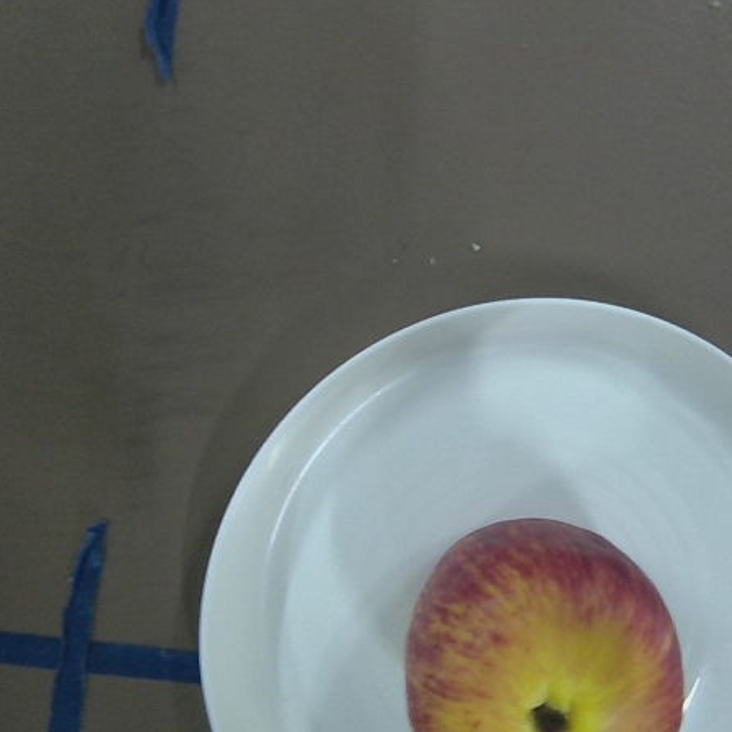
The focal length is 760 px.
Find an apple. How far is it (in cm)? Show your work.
Position in the image: (543, 652)
Edge pixels: (406, 647), (679, 647)
Size in pixels = 679 - 406 = 273 px
True size ≈ 6.5 cm
Distance from the camera = focal length × true size / size in pixels = 760 × 6.5 / 273 = 18.1 cm
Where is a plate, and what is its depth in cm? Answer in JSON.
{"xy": [414, 465], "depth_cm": 22.2}
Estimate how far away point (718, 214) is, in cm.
22.9
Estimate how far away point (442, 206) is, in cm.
22.5
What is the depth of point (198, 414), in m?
0.22
